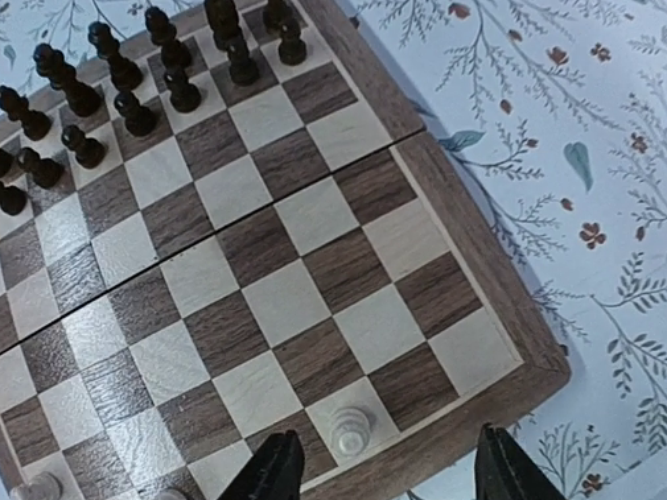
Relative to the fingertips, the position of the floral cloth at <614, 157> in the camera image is higher.
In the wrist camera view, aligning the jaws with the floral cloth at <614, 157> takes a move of 15 centimeters right and 1 centimeter up.
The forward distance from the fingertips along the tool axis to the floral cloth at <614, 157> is 19 centimeters.
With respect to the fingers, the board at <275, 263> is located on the left.
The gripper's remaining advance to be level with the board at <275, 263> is 11 centimeters.
